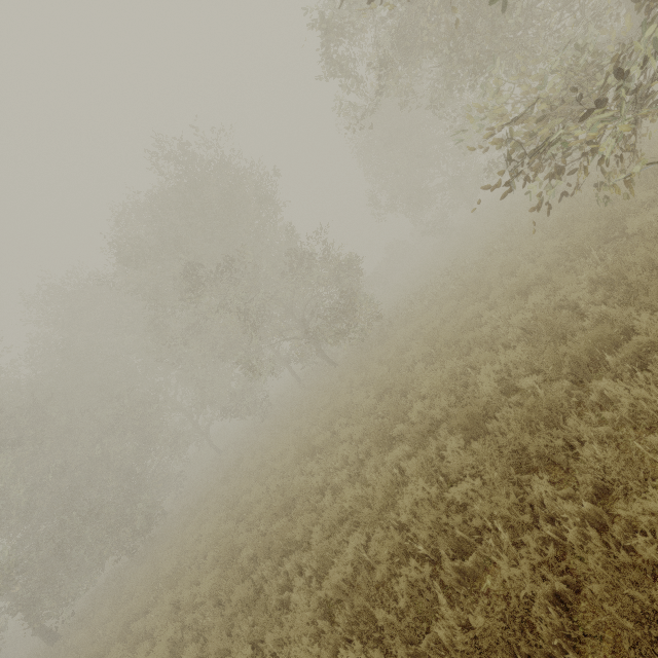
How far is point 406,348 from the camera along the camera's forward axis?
498 inches

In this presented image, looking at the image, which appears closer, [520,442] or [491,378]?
[520,442]

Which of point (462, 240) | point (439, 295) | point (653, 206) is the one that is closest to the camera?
point (653, 206)

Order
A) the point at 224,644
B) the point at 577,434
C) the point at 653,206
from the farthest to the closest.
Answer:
the point at 653,206 > the point at 224,644 > the point at 577,434

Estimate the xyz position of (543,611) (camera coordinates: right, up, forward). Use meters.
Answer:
(1.86, -2.44, 2.85)

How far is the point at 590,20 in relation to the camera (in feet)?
27.1

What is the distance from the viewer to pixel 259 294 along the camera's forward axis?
16344mm

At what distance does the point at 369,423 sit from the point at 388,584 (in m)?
4.83

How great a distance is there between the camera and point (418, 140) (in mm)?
21516

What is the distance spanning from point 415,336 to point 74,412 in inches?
739

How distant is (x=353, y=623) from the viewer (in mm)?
4289

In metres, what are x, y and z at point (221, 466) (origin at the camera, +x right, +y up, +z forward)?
(-6.99, -8.93, 21.41)

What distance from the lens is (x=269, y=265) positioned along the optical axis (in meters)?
17.3

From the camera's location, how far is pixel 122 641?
32.7ft

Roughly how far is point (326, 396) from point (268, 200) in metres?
10.5

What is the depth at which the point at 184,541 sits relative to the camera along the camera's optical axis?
13.5 metres

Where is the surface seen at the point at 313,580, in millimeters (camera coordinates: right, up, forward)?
(-262, -4140, 5418)

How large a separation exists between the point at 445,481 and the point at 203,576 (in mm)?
7437

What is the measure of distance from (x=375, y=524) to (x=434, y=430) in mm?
2065

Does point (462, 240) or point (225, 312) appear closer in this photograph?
point (225, 312)

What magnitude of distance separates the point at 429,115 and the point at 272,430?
24.7 m

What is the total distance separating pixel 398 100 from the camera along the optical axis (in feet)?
73.3

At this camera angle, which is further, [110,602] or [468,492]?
[110,602]
